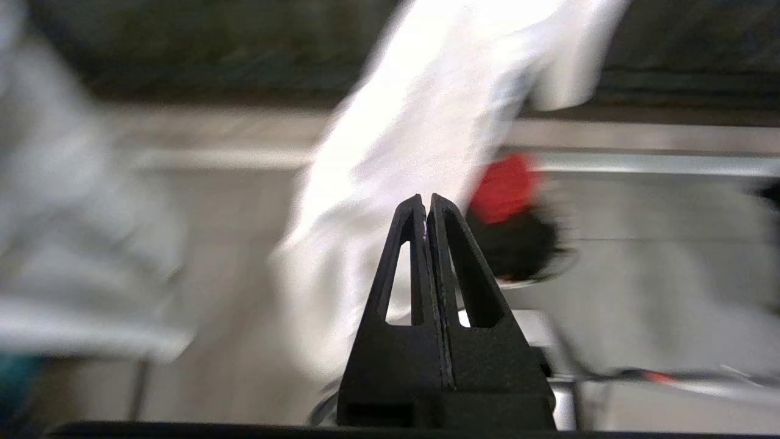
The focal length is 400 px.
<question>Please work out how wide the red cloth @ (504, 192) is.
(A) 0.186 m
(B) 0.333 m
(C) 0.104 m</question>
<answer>(A)</answer>
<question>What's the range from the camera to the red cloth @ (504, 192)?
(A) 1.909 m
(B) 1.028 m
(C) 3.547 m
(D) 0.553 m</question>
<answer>(B)</answer>
